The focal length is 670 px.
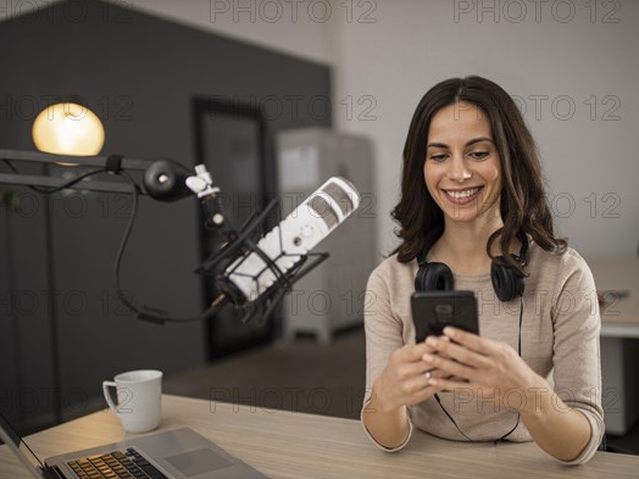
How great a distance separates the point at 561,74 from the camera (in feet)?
5.41

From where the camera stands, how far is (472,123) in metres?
1.27

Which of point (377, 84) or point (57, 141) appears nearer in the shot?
point (57, 141)

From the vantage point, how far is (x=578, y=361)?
118 centimetres

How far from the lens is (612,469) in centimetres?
103

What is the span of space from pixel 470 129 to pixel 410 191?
0.65ft

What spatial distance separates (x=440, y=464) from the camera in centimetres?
108

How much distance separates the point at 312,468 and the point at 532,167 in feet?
2.33

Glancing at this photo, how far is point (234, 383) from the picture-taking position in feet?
14.4

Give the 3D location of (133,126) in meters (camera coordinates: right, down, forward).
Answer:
(-1.18, -0.72, 4.24)

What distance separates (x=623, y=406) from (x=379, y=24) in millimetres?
2035

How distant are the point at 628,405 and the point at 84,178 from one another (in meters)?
2.72

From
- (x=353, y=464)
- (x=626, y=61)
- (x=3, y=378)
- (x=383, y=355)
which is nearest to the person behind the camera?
(x=353, y=464)

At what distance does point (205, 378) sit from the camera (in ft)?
15.0

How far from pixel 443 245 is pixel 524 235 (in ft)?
0.56

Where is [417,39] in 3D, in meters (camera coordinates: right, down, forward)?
(0.27, -0.54, 1.81)

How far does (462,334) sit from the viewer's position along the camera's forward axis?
93 centimetres

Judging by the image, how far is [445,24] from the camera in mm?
1754

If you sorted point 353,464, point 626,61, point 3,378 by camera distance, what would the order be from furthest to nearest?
1. point 3,378
2. point 626,61
3. point 353,464

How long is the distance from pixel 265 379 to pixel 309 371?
36 centimetres

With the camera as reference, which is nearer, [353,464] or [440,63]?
[353,464]

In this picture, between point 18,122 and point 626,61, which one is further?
point 18,122

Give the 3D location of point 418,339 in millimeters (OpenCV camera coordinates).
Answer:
(147, 147, 983)
